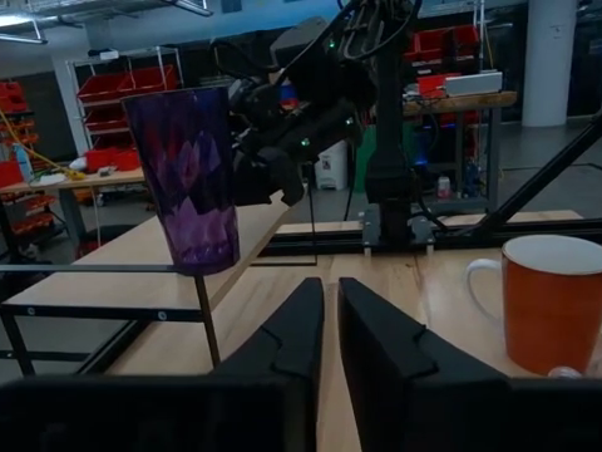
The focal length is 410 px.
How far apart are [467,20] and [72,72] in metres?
4.24

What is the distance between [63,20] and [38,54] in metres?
0.46

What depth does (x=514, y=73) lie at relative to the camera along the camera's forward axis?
14.332ft

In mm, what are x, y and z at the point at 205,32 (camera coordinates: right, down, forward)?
(-1055, -2127, 4457)

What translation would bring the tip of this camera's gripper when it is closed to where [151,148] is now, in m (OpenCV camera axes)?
(-0.115, -0.074, 0.176)

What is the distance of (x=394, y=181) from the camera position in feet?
2.23

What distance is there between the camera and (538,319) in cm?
38.2

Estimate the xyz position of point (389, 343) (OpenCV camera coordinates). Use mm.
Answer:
(15, 20, 69)

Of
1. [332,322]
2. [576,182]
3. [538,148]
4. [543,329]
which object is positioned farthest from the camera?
[538,148]

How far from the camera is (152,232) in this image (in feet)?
1.63

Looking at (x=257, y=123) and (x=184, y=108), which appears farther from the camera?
(x=257, y=123)

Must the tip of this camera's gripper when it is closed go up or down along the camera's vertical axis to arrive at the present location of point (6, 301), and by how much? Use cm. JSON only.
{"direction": "down", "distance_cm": 4.7}

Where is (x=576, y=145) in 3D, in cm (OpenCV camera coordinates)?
(44.1, -12.9, 64.6)

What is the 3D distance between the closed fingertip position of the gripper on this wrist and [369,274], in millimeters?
565

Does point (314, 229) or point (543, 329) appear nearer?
point (543, 329)

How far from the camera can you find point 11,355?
2.16 meters

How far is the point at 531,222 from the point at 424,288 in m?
0.30

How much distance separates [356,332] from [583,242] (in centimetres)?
42.1

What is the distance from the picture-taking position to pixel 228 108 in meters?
0.32

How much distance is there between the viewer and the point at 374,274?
660 mm

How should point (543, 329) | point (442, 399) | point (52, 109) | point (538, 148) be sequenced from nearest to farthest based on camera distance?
point (442, 399)
point (543, 329)
point (538, 148)
point (52, 109)

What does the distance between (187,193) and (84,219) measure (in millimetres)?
3642

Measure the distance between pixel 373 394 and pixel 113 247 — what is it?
1.449 ft

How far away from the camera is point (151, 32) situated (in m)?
4.46

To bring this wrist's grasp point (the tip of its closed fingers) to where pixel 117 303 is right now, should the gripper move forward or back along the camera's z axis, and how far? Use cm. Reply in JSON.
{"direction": "forward", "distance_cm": 21.9}

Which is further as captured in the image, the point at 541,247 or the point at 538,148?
the point at 538,148

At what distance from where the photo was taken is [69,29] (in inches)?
172.49
